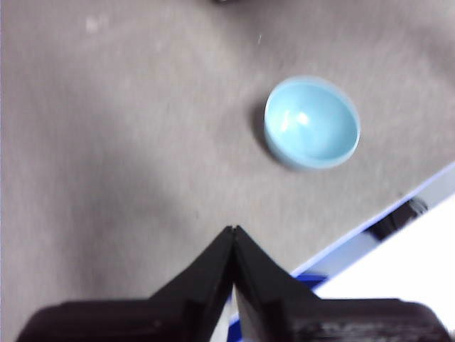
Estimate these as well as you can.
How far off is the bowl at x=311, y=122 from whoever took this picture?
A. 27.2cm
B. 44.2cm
B
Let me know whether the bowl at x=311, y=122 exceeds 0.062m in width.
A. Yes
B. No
A
